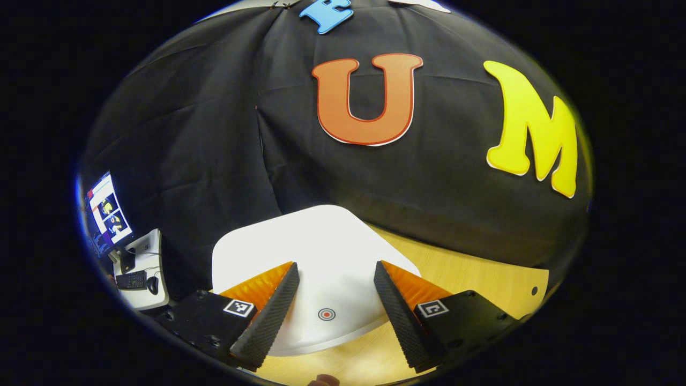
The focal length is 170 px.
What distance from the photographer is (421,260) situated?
431 mm

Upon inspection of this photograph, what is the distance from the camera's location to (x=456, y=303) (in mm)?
60

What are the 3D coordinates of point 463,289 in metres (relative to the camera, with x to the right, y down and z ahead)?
(0.329, 0.286, 0.311)

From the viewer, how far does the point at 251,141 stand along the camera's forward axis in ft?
1.782

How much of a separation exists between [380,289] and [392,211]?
331mm

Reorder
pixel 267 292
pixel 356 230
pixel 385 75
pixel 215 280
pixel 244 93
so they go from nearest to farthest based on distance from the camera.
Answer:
pixel 267 292
pixel 215 280
pixel 356 230
pixel 385 75
pixel 244 93

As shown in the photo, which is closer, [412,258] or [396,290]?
[396,290]

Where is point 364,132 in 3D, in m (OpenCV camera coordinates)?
(0.051, -0.166, 0.362)

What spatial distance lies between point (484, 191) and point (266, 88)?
724 millimetres

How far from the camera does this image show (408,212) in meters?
0.405

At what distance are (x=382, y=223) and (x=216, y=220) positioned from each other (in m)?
0.648

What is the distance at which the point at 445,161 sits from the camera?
0.295m

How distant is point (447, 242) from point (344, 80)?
0.557m

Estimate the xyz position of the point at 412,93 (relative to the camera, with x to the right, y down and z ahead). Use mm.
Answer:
(144, -241, 268)

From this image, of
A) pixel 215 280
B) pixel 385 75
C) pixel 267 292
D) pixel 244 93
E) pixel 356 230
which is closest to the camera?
pixel 267 292

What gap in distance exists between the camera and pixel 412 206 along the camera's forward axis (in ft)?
1.272

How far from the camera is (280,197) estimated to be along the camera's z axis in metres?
0.645

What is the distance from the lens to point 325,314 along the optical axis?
11.5 centimetres

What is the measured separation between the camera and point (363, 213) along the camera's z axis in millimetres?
524

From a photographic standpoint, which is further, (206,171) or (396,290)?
(206,171)

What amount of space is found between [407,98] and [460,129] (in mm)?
127

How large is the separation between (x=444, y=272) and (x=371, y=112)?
0.508m

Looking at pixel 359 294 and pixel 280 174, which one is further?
pixel 280 174
